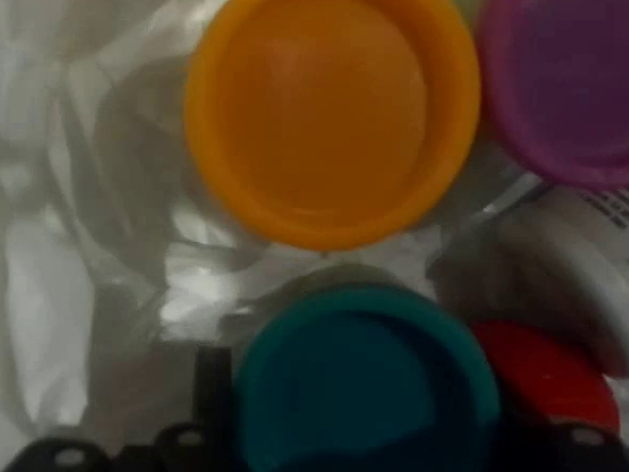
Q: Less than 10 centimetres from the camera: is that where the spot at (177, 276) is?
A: No
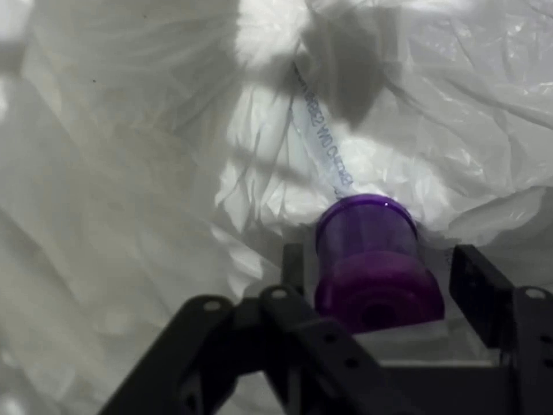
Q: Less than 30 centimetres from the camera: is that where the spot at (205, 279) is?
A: Yes
